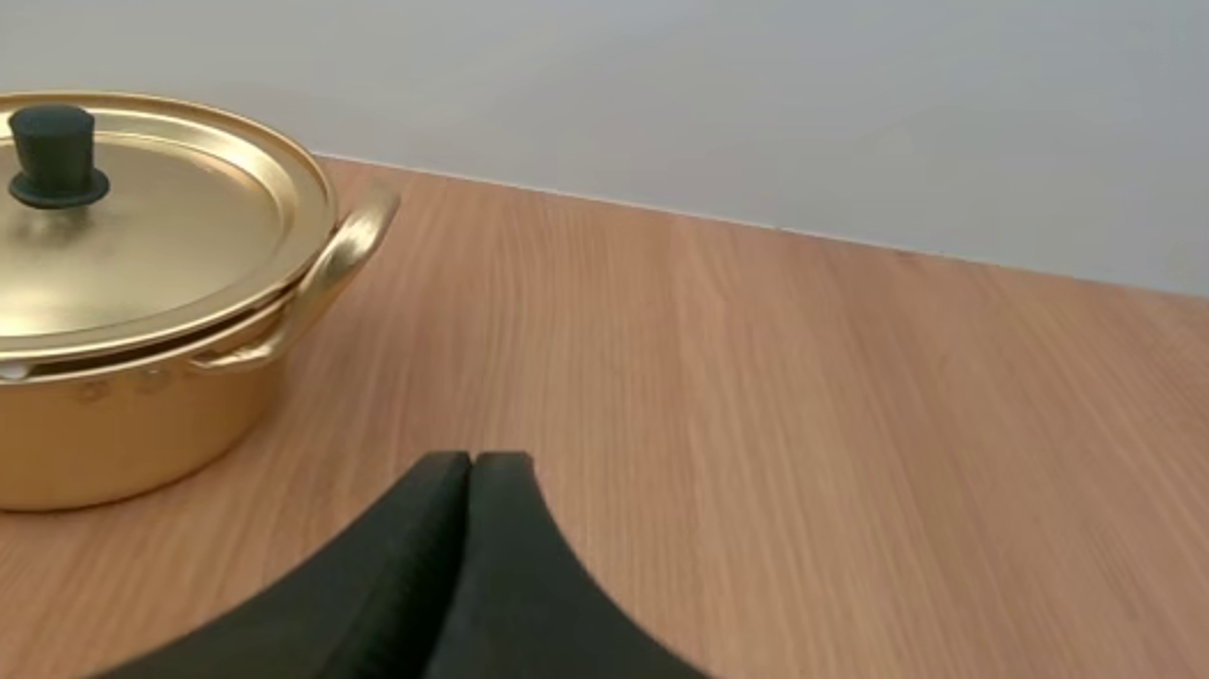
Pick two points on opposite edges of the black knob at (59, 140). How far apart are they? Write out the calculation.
Real span ~ 3.2 cm
Opposite edges: (59, 104), (59, 208)
Span in the image = 208 - 104 = 104 px
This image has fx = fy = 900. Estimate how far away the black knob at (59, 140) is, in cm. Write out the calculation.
Distance = focal length * real span / span in the image = 900 * 3.2 / 104 = 27.7 cm
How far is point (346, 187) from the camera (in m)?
0.47
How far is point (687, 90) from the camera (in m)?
0.47
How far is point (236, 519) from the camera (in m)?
0.28
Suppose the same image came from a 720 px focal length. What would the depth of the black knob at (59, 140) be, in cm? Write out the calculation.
Distance = focal length * real span / span in the image = 720 * 3.2 / 104 = 22.2 cm
